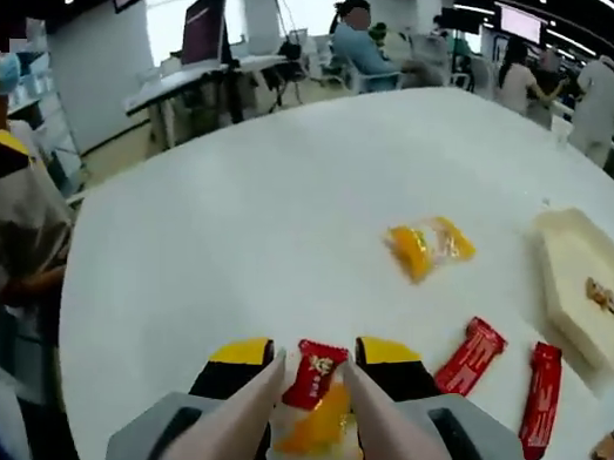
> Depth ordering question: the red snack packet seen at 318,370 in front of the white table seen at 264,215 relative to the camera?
Yes.
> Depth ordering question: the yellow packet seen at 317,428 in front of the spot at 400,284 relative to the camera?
Yes.
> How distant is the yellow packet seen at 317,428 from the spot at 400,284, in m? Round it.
Roughly 0.12 meters.
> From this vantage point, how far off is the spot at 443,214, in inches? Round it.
Roughly 9 inches.
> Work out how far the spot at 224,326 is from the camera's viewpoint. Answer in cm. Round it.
Roughly 16 centimeters.
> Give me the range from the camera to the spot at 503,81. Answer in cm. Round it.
Roughly 122 centimeters.
